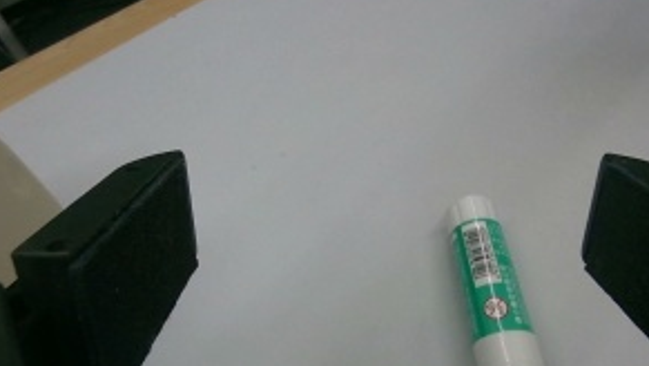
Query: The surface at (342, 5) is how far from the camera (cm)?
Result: 42.4 cm from the camera.
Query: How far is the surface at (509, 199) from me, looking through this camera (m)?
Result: Its depth is about 0.258 m.
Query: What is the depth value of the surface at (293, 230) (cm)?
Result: Its depth is about 26.9 cm.
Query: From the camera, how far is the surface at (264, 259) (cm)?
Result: Looks like 25.9 cm.
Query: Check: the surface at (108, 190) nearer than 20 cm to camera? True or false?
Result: True
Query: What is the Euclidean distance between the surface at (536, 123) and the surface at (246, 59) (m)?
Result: They're about 0.224 m apart.
